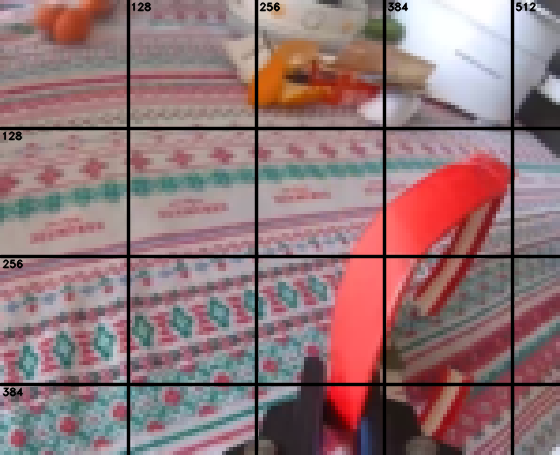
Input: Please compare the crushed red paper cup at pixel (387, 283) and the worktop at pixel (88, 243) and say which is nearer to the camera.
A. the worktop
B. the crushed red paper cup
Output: B
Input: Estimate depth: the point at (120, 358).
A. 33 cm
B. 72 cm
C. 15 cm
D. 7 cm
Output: C
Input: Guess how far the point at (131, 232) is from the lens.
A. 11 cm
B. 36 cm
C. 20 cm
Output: C
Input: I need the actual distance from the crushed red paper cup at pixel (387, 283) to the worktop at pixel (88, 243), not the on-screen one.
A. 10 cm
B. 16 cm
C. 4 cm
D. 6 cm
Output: B
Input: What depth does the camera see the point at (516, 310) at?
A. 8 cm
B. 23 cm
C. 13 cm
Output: B
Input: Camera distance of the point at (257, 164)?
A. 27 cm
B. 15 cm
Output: A
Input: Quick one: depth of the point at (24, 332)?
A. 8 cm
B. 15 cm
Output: B
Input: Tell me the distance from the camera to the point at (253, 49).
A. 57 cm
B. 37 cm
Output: B
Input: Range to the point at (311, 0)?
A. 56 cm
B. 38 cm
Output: B
